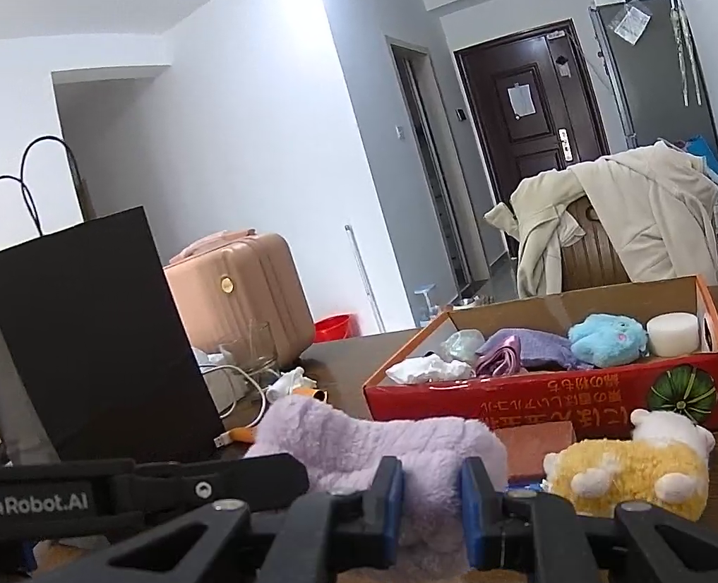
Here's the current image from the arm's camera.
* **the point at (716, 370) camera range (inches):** 12
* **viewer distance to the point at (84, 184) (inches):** 165
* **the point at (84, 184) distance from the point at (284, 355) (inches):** 167
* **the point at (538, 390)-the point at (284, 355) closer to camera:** point at (538, 390)
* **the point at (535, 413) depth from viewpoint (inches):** 16
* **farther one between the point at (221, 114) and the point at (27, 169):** point at (221, 114)
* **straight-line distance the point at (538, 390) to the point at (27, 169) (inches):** 118
